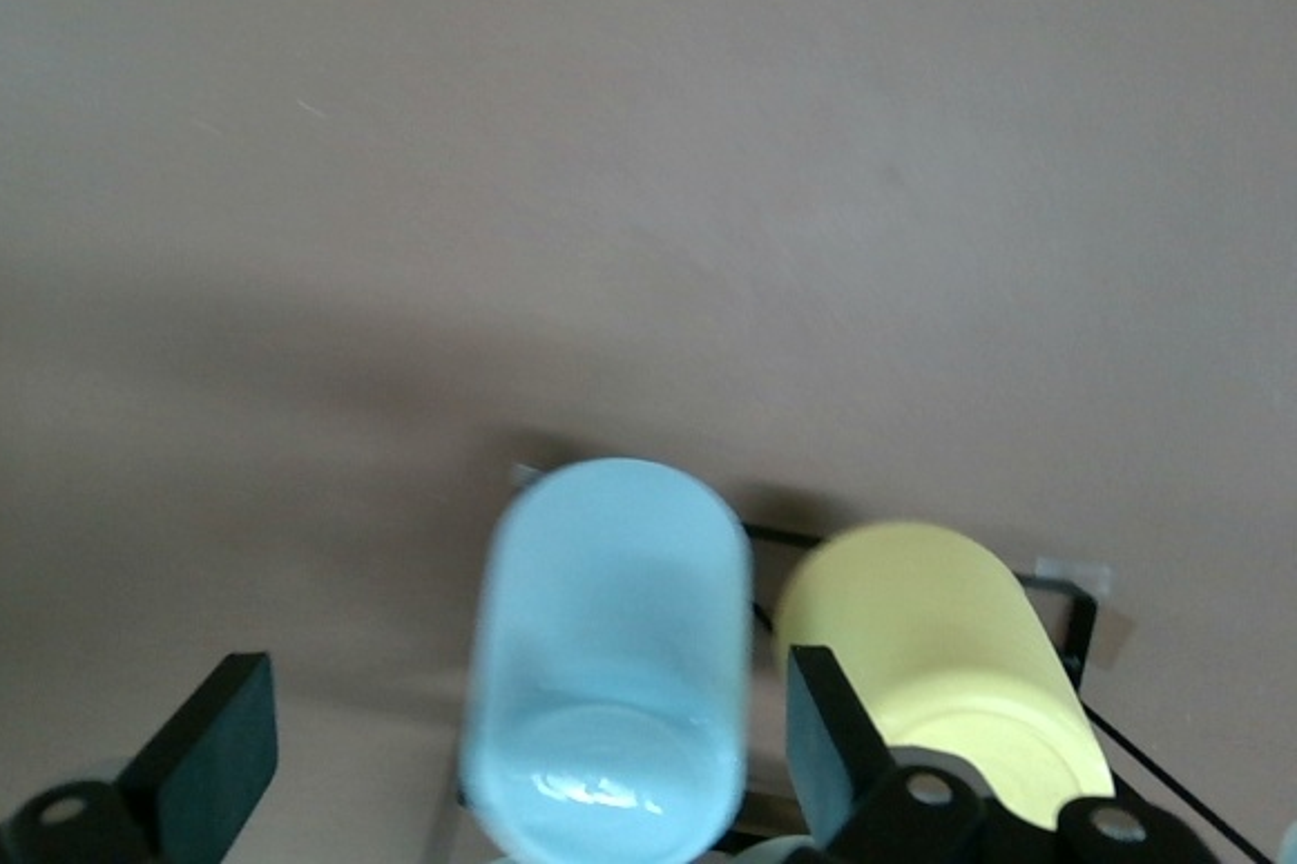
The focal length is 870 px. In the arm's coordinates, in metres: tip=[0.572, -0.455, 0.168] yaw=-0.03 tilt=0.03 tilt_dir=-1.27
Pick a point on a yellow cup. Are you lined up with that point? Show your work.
Yellow cup: at (936, 639)
Where the gripper would land: (548, 552)
Gap right in the image ≈ 0.094 m
Gap up in the image ≈ -0.016 m
Image right, in the arm's axes = (cos(yaw), sin(yaw)) = (cos(-0.03), sin(-0.03)) = (1.000, -0.030)
Image up, in the arm's axes = (-sin(yaw), cos(yaw)) = (0.030, 1.000)
Move = gap right × image right + gap up × image up = 0.094 × (1.000, -0.030) + (-0.016) × (0.030, 1.000) = (0.094, -0.019) m
New position = tip + move = (0.572, -0.455) + (0.094, -0.019) = (0.666, -0.474) m
Distance to move = √(0.094² + (-0.019)²) = 0.096 m
Lined up (within 0.02 m)? 0.096 ≥ 0.02, so no
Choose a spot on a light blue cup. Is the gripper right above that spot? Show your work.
Light blue cup: at (606, 728)
Where the gripper would land: (548, 552)
Gap right in the image ≈ 0.014 m
Gap up in the image ≈ -0.026 m
Image right, in the arm's axes = (cos(yaw), sin(yaw)) = (cos(-0.03), sin(-0.03)) = (1.000, -0.030)
Image up, in the arm's axes = (-sin(yaw), cos(yaw)) = (0.030, 1.000)
Move = gap right × image right + gap up × image up = 0.014 × (1.000, -0.030) + (-0.026) × (0.030, 1.000) = (0.013, -0.026) m
New position = tip + move = (0.572, -0.455) + (0.013, -0.026) = (0.585, -0.481) m
Distance to move = √(0.013² + (-0.026)²) = 0.029 m
Lined up (within 0.02 m)? 0.029 ≥ 0.02, so no
